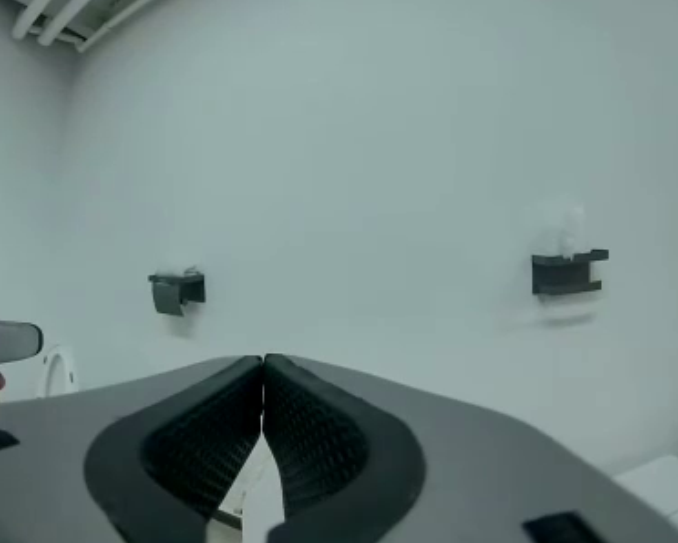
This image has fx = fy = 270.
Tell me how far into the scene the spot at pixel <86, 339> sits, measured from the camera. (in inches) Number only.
40.3
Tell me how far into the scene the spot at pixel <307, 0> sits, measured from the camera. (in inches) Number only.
27.4
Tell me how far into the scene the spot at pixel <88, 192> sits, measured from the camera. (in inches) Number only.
37.8
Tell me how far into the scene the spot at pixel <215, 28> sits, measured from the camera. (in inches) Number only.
30.1
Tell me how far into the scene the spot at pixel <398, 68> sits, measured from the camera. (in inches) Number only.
26.9
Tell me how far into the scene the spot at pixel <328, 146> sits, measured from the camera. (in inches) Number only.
29.3
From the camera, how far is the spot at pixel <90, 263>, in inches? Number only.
38.6
